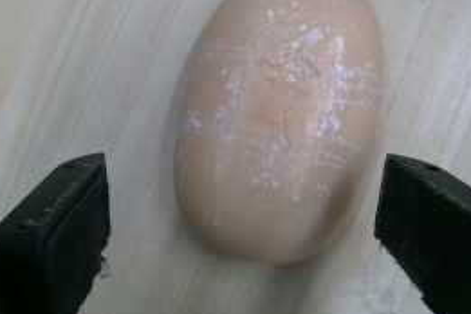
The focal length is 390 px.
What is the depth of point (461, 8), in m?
0.14
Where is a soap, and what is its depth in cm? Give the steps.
Position in the image: (277, 125)
Edges: (186, 94), (373, 136)
Size in the image = √((373 - 186)² + (136 - 94)²) = 192 px
Physical size ≈ 5.6 cm
Depth = focal length · physical size / size in the image = 390 · 5.6 / 192 = 11.4 cm
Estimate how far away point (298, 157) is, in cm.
10.9
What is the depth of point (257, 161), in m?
0.11
